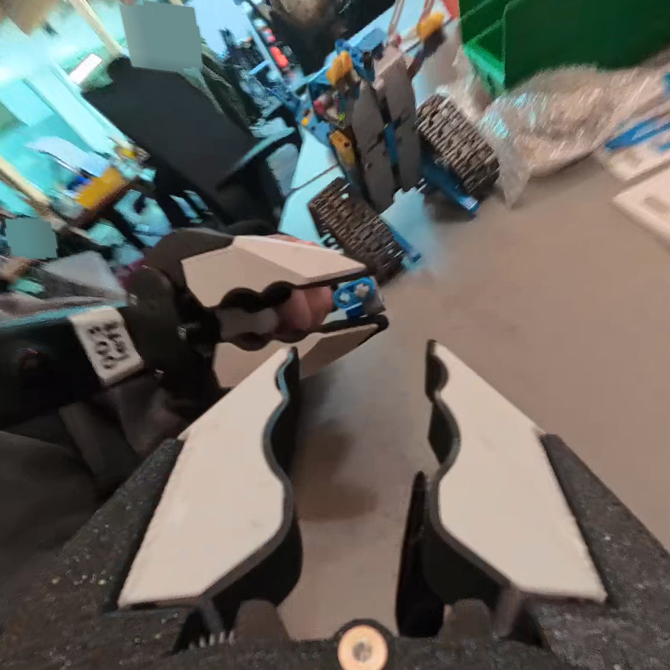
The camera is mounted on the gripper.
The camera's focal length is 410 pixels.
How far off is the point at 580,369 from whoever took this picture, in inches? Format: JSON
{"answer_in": 8.5}
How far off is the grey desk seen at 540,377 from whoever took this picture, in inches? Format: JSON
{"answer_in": 8.9}
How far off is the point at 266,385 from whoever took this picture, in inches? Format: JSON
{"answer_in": 4.4}
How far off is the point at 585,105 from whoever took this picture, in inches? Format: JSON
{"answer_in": 12.7}
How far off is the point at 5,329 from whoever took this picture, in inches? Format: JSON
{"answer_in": 7.4}
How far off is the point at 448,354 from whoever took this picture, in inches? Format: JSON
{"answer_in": 4.8}
